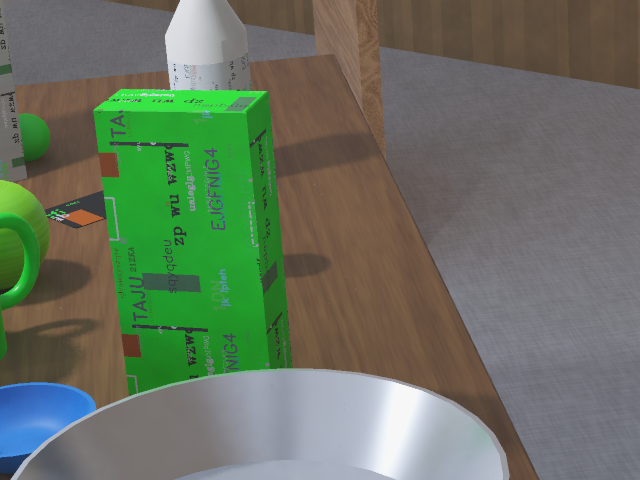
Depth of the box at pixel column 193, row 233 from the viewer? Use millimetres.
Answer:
955
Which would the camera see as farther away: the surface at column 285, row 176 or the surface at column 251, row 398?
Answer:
surface at column 285, row 176
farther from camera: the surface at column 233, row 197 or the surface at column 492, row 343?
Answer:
surface at column 492, row 343
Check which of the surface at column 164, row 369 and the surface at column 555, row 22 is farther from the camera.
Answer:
surface at column 555, row 22
